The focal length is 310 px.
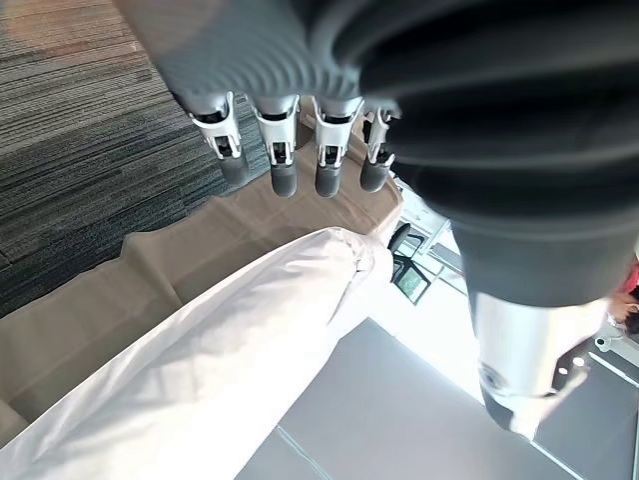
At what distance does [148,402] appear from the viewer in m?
0.443

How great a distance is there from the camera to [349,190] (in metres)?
0.830

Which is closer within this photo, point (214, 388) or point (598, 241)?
point (598, 241)

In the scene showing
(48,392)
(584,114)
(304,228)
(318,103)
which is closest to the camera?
(584,114)

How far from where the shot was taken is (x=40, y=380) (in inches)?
17.67

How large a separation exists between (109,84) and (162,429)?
67.0cm

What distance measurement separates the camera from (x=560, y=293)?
79 millimetres

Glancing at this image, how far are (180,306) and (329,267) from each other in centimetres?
29.0

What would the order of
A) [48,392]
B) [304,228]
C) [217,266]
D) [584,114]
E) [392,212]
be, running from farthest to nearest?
[392,212] → [304,228] → [217,266] → [48,392] → [584,114]

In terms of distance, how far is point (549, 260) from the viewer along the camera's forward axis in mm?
73

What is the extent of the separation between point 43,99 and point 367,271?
2.352 ft

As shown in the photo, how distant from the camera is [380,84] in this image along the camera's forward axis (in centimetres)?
6.4

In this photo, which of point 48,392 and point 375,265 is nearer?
point 48,392

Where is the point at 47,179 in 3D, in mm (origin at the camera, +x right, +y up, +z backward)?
(-579, 165, -648)

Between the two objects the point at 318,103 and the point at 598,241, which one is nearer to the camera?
the point at 598,241

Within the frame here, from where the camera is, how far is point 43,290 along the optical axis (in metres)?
0.766

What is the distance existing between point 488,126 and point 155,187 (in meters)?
0.960

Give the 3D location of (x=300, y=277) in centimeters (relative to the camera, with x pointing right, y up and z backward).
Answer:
(-5.1, -3.6, -61.0)

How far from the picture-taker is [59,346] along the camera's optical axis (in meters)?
0.480

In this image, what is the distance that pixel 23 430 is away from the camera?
40.1 centimetres

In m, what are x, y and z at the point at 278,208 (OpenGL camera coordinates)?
(-0.113, 0.119, -0.736)

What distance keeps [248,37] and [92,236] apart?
0.932 metres
